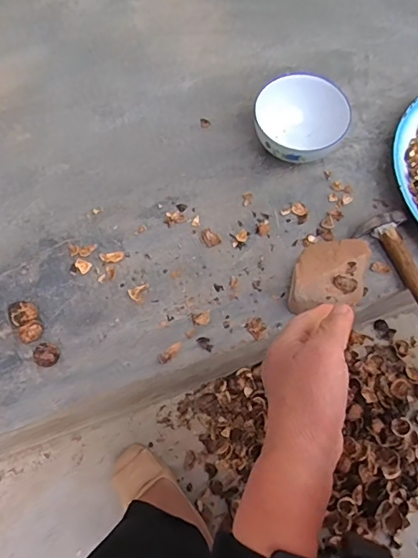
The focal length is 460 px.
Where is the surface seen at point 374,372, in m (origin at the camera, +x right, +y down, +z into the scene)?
(0.290, 0.163, 0.817)

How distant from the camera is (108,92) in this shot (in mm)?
791

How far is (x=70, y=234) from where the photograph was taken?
2.272 ft

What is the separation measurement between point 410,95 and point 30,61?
2.185 feet

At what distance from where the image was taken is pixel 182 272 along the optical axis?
2.196 feet

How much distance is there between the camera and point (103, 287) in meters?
0.661

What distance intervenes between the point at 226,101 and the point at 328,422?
2.067 ft

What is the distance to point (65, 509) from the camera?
739 millimetres

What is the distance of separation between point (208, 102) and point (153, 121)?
100mm

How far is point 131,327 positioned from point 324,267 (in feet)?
0.905

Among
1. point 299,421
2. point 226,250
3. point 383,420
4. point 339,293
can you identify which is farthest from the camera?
point 383,420

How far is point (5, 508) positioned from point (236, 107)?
0.750 m

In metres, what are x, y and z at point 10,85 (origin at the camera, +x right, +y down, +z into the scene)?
(-0.345, -0.337, 0.810)

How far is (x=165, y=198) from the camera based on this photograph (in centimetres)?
71.0

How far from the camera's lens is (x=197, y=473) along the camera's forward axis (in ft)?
2.476

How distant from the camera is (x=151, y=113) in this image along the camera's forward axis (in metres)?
0.776

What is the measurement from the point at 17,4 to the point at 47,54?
14.6 cm

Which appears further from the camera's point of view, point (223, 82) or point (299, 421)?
point (223, 82)

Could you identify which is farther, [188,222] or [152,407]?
[152,407]

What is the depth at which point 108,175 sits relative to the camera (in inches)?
28.91

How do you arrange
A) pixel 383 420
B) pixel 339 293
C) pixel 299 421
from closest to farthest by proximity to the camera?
1. pixel 299 421
2. pixel 339 293
3. pixel 383 420

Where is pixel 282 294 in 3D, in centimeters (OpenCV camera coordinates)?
(10.5, 2.2, 66.2)
